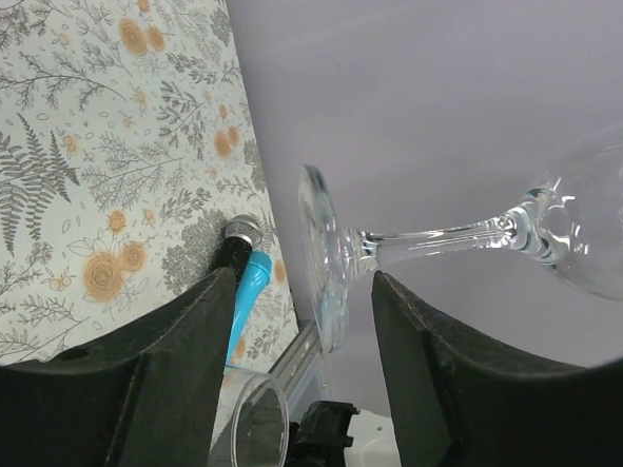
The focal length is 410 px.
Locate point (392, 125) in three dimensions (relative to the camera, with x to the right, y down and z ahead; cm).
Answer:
(13.1, -17.3, 66.5)

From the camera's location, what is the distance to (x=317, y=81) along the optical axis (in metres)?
0.687

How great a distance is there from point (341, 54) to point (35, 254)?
53.5cm

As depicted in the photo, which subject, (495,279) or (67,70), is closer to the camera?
(67,70)

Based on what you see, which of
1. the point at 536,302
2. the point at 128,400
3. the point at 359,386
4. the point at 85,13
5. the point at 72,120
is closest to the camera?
the point at 128,400

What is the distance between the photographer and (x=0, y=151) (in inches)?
11.83

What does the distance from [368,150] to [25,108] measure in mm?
486

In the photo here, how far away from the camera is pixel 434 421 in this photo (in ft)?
0.263

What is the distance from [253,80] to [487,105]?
386 millimetres

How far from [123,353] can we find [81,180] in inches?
13.50

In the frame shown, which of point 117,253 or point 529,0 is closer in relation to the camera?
point 117,253

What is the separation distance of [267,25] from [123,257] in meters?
0.491

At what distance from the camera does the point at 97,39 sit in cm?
39.9

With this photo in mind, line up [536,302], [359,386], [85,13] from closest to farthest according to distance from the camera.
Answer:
1. [85,13]
2. [536,302]
3. [359,386]

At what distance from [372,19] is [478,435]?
0.690 metres

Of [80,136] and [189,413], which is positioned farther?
[80,136]

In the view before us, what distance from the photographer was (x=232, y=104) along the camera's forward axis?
633mm

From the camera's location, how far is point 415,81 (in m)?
0.641

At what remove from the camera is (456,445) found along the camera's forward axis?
2.74 inches

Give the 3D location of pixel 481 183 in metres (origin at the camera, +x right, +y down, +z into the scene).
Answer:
(0.261, -0.076, 0.636)

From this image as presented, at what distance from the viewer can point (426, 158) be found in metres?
0.659

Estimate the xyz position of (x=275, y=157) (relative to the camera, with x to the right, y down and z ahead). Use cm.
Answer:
(-6.4, -13.5, 73.6)

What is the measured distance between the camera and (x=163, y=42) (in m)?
0.495
